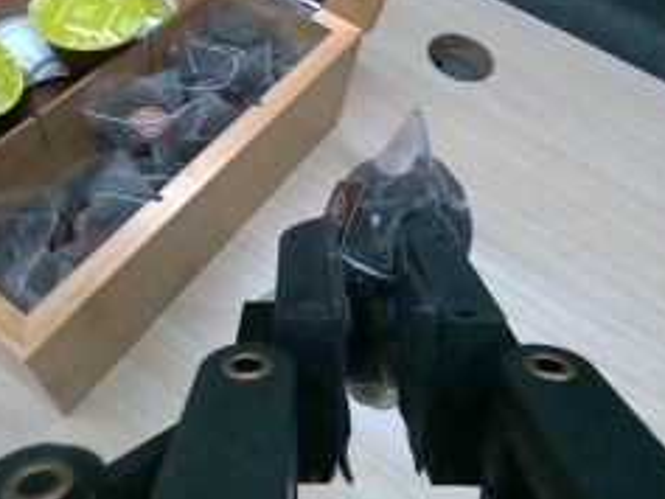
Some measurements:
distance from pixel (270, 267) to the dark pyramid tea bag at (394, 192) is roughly 21.0cm
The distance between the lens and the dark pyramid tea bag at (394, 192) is 12.2cm.
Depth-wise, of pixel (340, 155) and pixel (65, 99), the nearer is pixel (65, 99).
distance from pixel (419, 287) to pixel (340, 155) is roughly 29.3cm
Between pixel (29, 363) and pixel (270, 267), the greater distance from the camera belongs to pixel (270, 267).
